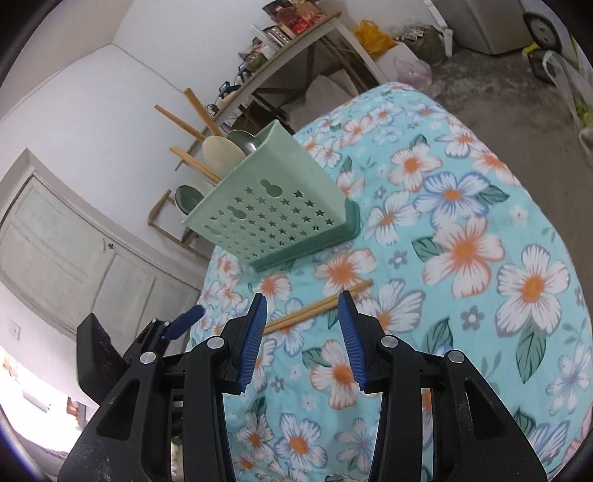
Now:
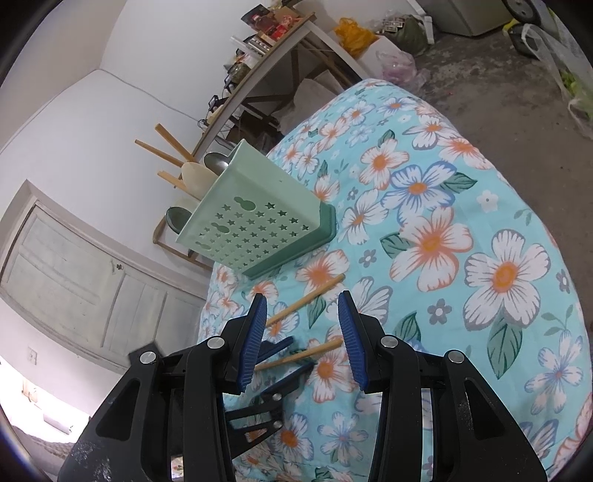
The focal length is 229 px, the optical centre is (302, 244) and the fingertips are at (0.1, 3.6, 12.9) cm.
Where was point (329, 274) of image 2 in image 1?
[354, 272]
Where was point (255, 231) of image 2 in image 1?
[274, 220]
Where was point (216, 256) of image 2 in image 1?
[225, 243]
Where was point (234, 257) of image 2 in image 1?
[245, 245]
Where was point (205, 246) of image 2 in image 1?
[215, 231]
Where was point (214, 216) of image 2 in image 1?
[233, 199]
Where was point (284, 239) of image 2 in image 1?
[304, 232]
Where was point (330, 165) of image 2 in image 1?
[355, 162]
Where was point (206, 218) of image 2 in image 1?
[223, 200]
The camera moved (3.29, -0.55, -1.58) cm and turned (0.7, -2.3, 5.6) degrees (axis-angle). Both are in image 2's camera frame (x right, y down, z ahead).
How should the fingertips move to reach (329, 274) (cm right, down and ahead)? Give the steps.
In image 1: (354, 272)
Lens distortion: small
Corrected for the turn = (354, 272) rotated by (-0.7, 2.3, -5.6) degrees = (366, 269)
Parallax in x = 366 − 329 = 37 px
Pixels from centre = 366 − 302 = 64 px
Depth = (focal length × move right − pixels from centre × move ahead) ÷ parallax = (229 × 3.29 − 64 × (-1.58)) ÷ 37 = (753.41 − (-101.12)) ÷ 37 = 854.53 ÷ 37 = 23.1 cm
Right of the camera = (x − centre x) × depth ÷ focal length = (329 − 302) × 23.1 ÷ 229 = 2.7 cm
Down from the camera = (y − centre y) × depth ÷ focal length = (274 − 244) × 23.1 ÷ 229 = 3.0 cm
From the fingertips = (right, down, depth) − fingertips = (2.7, 3.0, 23.1) − (0.1, 3.6, 12.9) = (2.6, -0.6, 10.2) cm
Between the fingers? no
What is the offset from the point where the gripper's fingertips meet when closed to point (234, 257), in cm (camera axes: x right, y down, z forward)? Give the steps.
In image 1: (245, 245)
Lens distortion: small
Corrected for the turn = (245, 245) rotated by (-0.7, 2.3, -5.6) degrees = (255, 253)
Parallax in x = 255 − 234 = 21 px
Pixels from centre = 255 − 302 = -47 px
Depth = (focal length × move right − pixels from centre × move ahead) ÷ parallax = (229 × 3.29 − (-47) × (-1.58)) ÷ 21 = (753.41 − 74.26) ÷ 21 = 679.15 ÷ 21 = 32.3 cm
Right of the camera ≈ -9.9 cm
Down from the camera ≈ 1.9 cm
From the fingertips = (right, down, depth) − fingertips = (-9.9, 1.9, 32.3) − (0.1, 3.6, 12.9) = (-10.0, -1.7, 19.4) cm
Between the fingers? no
